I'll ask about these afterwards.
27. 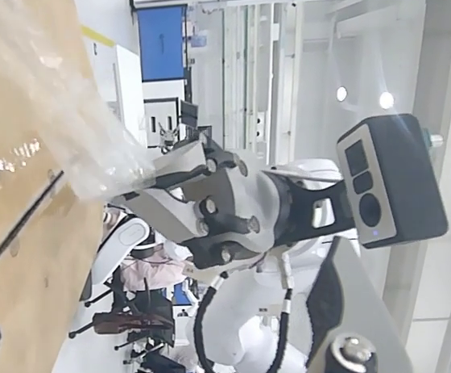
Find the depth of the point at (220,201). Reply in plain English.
About 23.6 centimetres from the camera.
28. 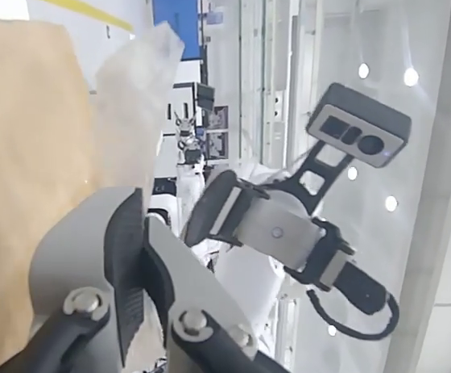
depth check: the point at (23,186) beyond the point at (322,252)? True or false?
False.
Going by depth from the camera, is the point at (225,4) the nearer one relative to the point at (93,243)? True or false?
False.
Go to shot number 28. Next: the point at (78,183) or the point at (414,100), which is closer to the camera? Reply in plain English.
the point at (78,183)
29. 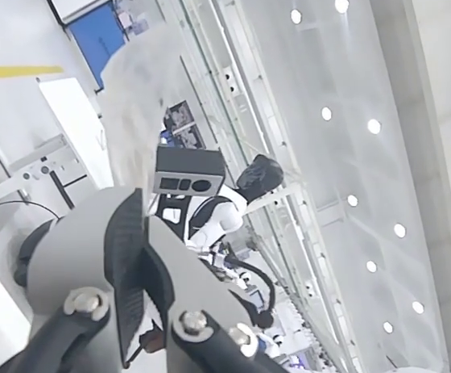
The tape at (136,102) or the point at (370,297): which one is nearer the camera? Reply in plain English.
That's the tape at (136,102).
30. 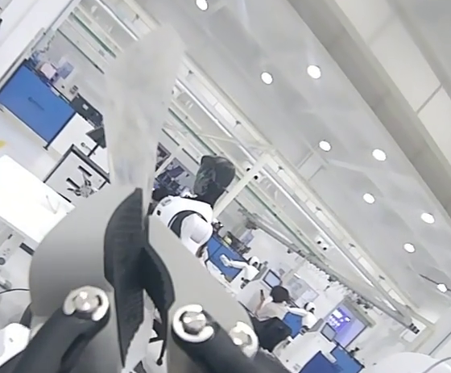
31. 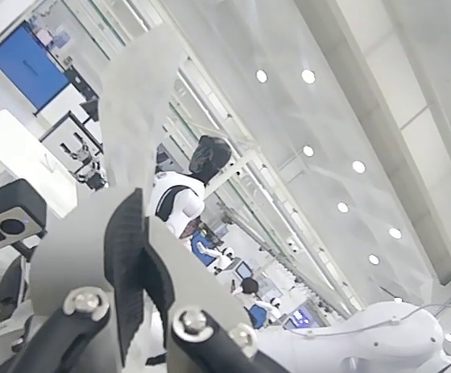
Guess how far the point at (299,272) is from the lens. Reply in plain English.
Depth: 663.6 centimetres.
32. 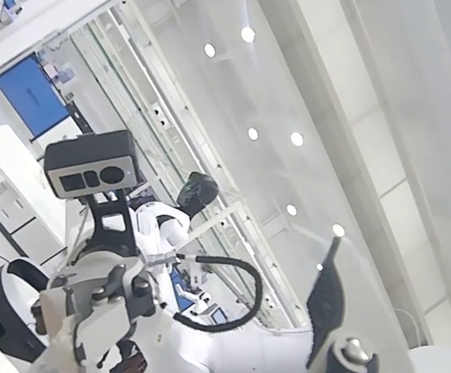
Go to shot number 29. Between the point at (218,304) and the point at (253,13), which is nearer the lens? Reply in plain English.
The point at (218,304), it seems.
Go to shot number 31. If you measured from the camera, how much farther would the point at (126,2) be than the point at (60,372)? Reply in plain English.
by 620.3 centimetres
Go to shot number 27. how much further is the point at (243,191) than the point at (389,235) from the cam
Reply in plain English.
by 4.1 centimetres
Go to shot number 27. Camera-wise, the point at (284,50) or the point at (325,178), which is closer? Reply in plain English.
The point at (325,178), by the look of it.
